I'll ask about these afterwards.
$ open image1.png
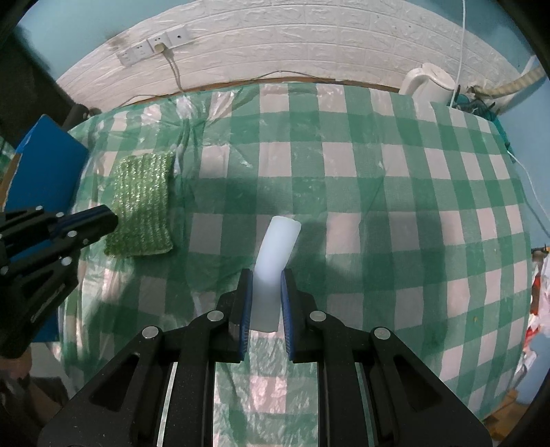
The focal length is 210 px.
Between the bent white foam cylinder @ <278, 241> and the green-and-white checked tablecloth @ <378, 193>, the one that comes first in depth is the bent white foam cylinder.
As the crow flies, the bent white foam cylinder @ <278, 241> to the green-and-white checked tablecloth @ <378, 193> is eleven centimetres.
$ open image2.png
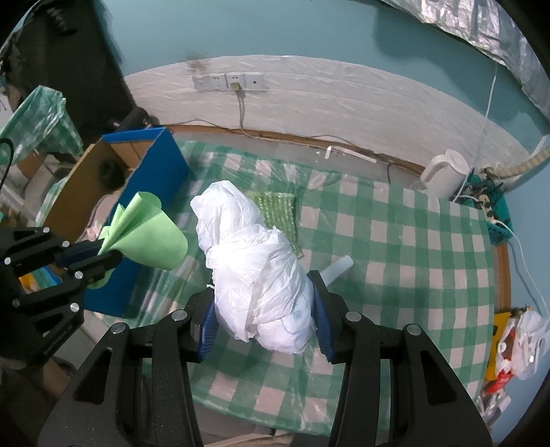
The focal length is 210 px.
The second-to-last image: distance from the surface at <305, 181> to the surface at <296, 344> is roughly fourteen centimetres
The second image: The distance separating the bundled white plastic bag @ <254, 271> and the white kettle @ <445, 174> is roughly eighty-one centimetres.
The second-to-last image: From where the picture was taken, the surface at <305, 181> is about eighteen centimetres away.
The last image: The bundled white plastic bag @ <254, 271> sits nine centimetres from the camera.
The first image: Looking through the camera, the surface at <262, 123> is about nineteen centimetres away.
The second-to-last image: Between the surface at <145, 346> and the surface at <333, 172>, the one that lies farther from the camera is the surface at <333, 172>.
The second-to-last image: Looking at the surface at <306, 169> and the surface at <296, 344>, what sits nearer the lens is the surface at <296, 344>.
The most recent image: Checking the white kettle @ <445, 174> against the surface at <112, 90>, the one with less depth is the white kettle @ <445, 174>.
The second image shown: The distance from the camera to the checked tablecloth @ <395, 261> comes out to twenty-eight centimetres.
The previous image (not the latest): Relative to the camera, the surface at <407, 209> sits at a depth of sixteen centimetres.
